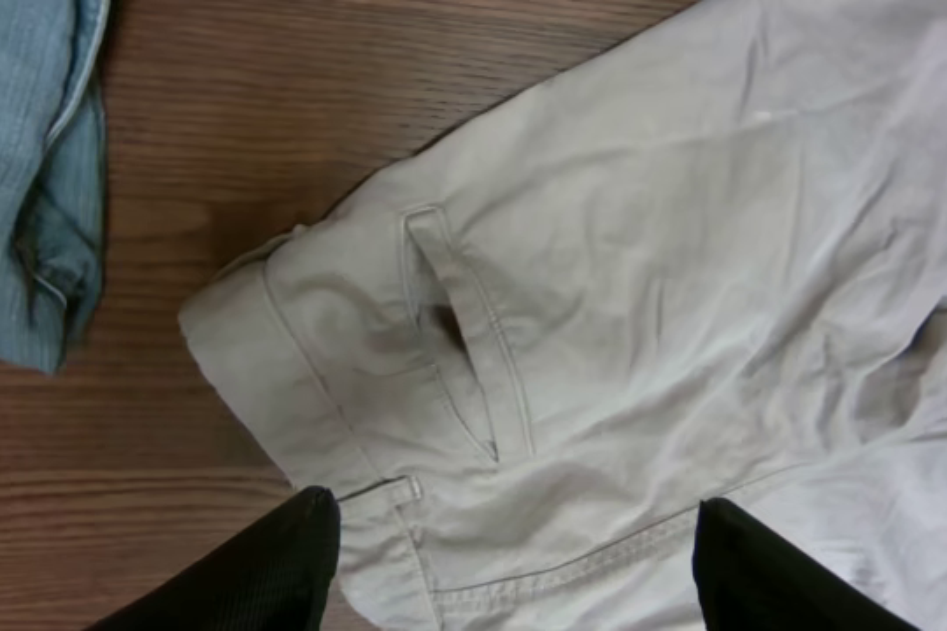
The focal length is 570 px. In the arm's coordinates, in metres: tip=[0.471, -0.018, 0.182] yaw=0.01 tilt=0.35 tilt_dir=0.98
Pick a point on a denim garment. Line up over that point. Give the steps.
Denim garment: at (30, 104)
Spot straight below the gripper: (442, 323)
Gap right in the image ≈ -0.142 m
Gap up in the image ≈ 0.086 m
Image right, in the arm's axes = (cos(yaw), sin(yaw)) = (cos(0.01), sin(0.01)) = (1.000, 0.010)
Image up, in the arm's axes = (-sin(yaw), cos(yaw)) = (-0.010, 1.000)
Move = gap right × image right + gap up × image up = -0.142 × (1.000, 0.010) + 0.086 × (-0.010, 1.000) = (-0.143, 0.085) m
Goal = tip + move = (0.471, -0.018) + (-0.143, 0.085) = (0.328, 0.067) m
Length of the move = √((-0.143)² + 0.085²) = 0.166 m
Already lined up (within 0.02 m)? 0.166 ≥ 0.02, so no
